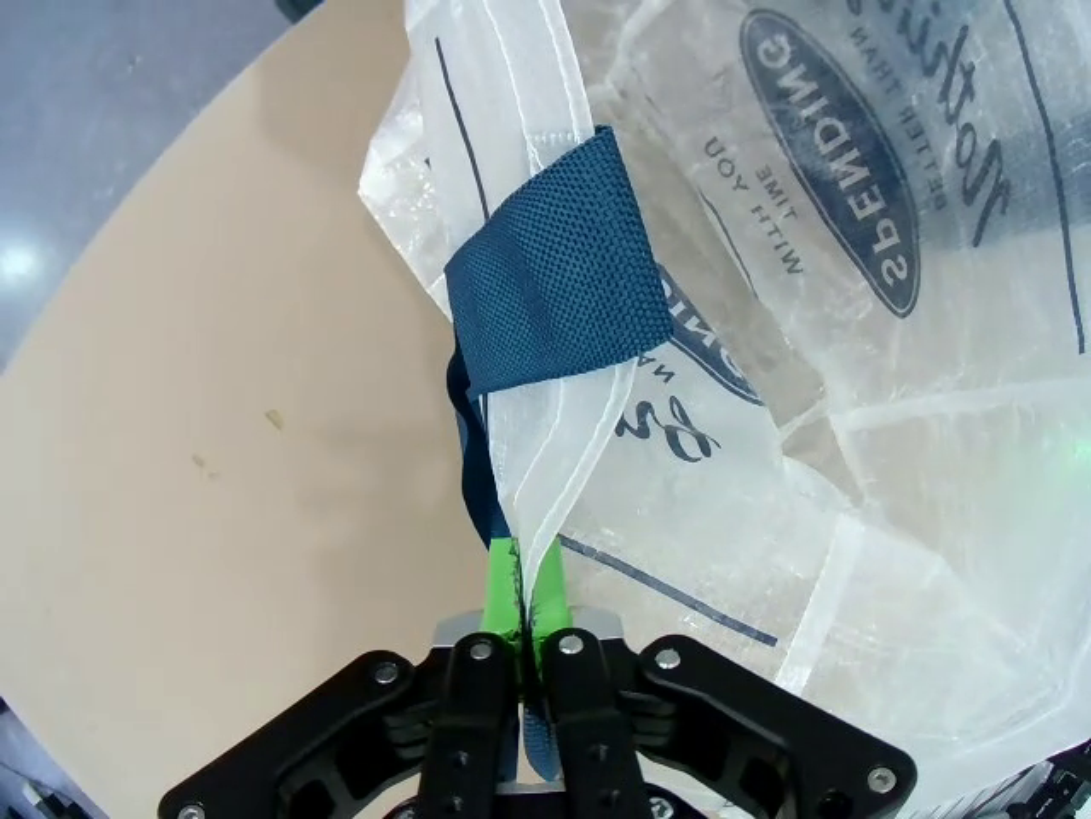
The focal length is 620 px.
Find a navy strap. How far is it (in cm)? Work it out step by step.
Position in the image: (556, 284)
Opposite edges: (518, 189), (575, 373)
Apparent size = √((575 - 518)² + (373 - 189)²) = 193 px
Physical size ≈ 3.7 cm
Depth = focal length × physical size / apparent size = 620 × 3.7 / 193 = 11.9 cm
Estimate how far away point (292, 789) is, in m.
0.075
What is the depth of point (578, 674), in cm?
9.7
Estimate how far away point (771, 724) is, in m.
0.082
